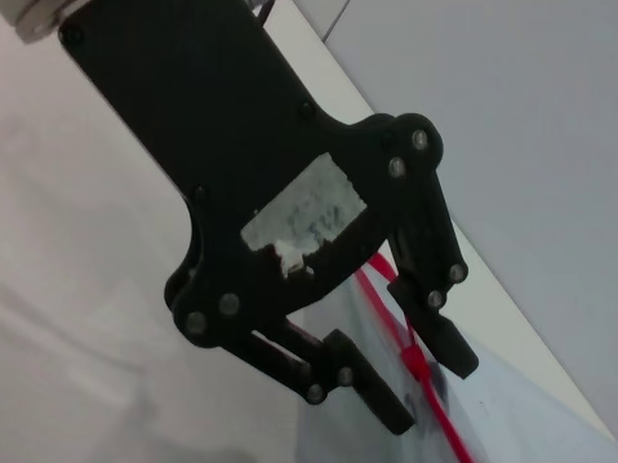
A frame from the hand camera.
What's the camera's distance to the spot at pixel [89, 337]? The depth of the spot at pixel [89, 337] is 12.4 inches.
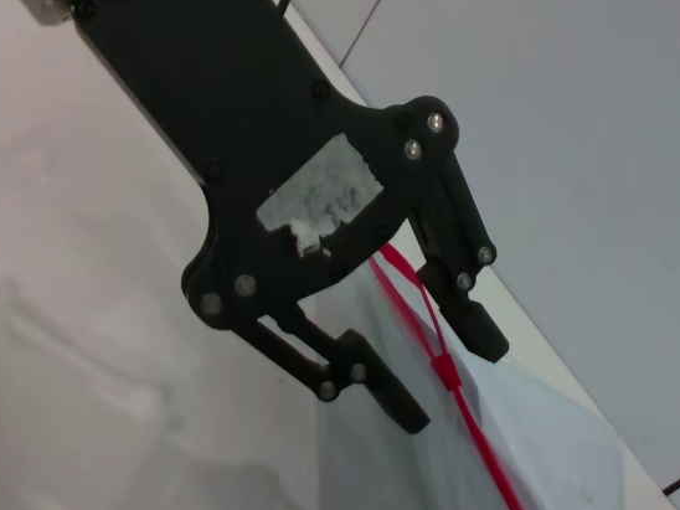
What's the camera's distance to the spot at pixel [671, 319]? The depth of the spot at pixel [671, 319] is 16.2 inches.
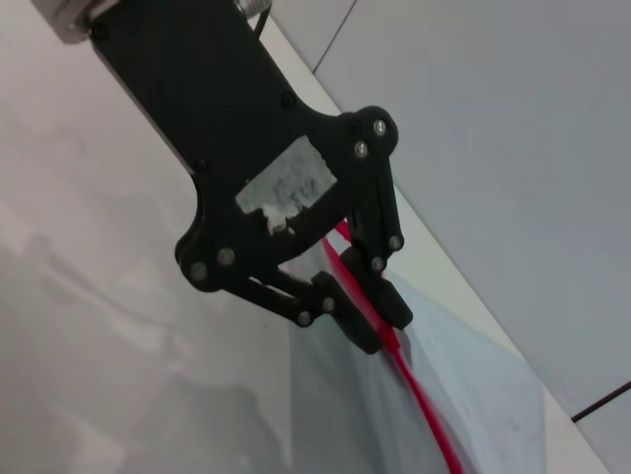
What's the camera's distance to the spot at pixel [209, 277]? The depth of the spot at pixel [209, 277] is 6.5 inches.
